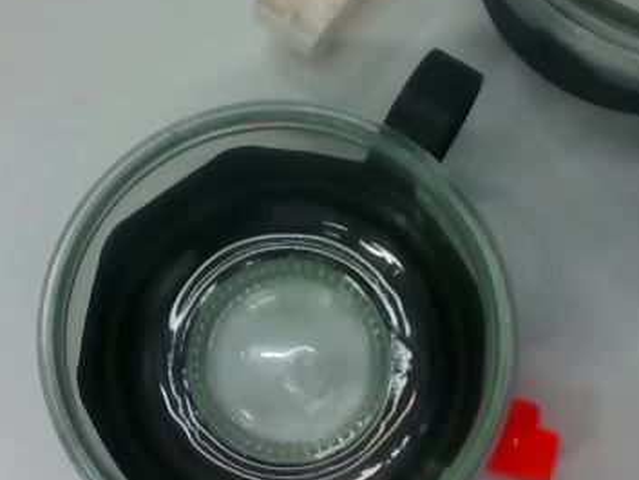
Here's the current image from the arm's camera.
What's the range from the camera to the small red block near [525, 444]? Around 8.2 in
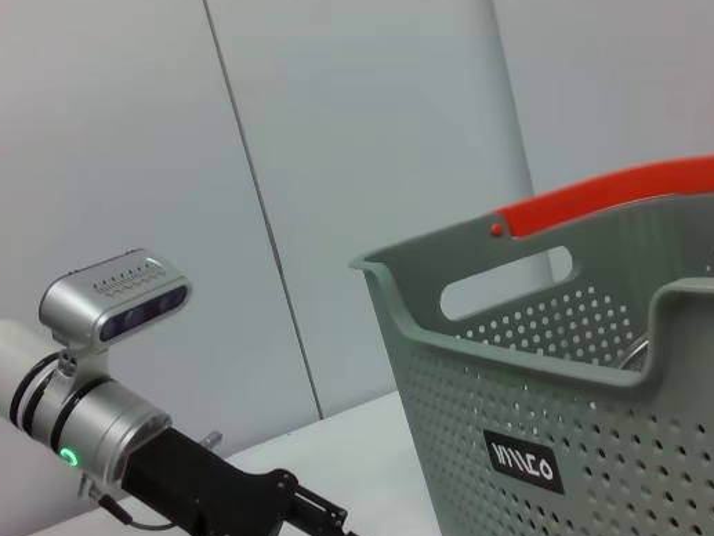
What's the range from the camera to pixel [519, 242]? Around 23.3 in
